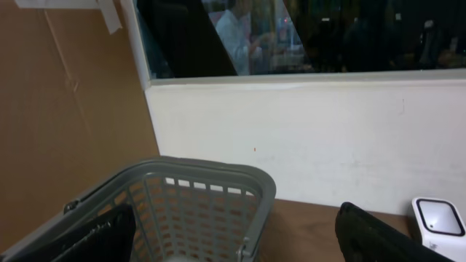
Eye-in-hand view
In the gripper's forward direction, the gap from the tips to the grey basket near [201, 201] measures 0.266 m.
To line the gripper up with the grey basket, it needs to move 0.062 m to the left.
